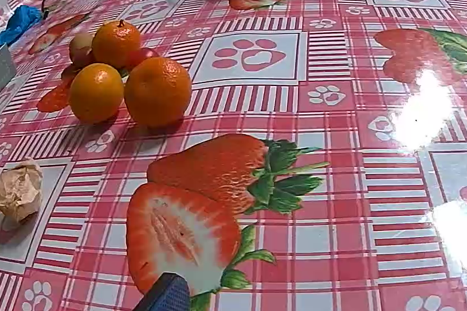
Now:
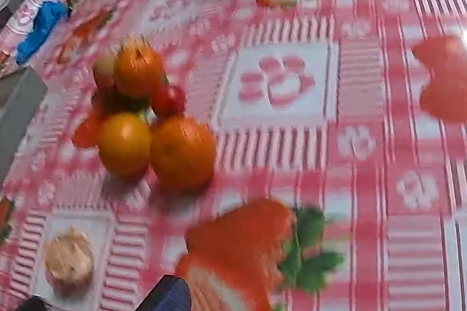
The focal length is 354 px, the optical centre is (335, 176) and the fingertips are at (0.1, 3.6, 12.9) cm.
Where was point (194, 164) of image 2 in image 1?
[170, 96]
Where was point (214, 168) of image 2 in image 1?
[184, 115]
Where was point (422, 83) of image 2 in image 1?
[385, 59]
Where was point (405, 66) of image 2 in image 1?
[369, 48]
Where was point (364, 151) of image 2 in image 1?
[334, 101]
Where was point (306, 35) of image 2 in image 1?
[277, 27]
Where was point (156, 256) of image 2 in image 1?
[111, 190]
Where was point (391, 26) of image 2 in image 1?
[355, 23]
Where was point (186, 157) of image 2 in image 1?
[163, 86]
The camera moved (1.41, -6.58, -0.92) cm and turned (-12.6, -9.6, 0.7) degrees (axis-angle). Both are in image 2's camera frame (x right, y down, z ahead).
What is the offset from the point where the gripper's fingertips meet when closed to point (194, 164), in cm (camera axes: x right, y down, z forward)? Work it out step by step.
Same point in image 1: (170, 96)
Lens distortion: significant, but it mostly cancels in the depth
With the camera's turn undone = (170, 96) rotated by (12.6, 9.6, -0.7) degrees = (227, 18)
Disparity in y = 18 - 164 = -146 px
Pixels from centre = 18 - 176 = -158 px
Depth = (focal length · move down - pixels from centre · move ahead) / disparity = (354 · (-6.58) - (-158) · (-0.92)) / (-146) = (-2329.32 - 145.36) / (-146) = -2474.68 / (-146) = 16.9 cm
Right of the camera ≈ -7.2 cm
Down from the camera ≈ -0.6 cm
Offset = (right, down, depth) - fingertips = (-7.2, -0.6, 16.9) - (0.1, 3.6, 12.9) = (-7.3, -4.2, 4.0) cm
Between the fingers? no
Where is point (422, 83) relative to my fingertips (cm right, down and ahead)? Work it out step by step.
Same point in image 1: (385, 59)
Lens distortion: small
With the camera's turn undone = (385, 59) rotated by (12.6, 9.6, -0.7) degrees = (455, -44)
Disparity in y = -44 - 83 = -127 px
Pixels from centre = -44 - 176 = -220 px
Depth = (focal length · move down - pixels from centre · move ahead) / disparity = (354 · (-6.58) - (-220) · (-0.92)) / (-127) = (-2329.32 - 202.4) / (-127) = -2531.72 / (-127) = 19.9 cm
Right of the camera ≈ 5.1 cm
Down from the camera ≈ -5.5 cm
Offset = (right, down, depth) - fingertips = (5.1, -5.5, 19.9) - (0.1, 3.6, 12.9) = (5.0, -9.1, 7.0) cm
Between the fingers? no
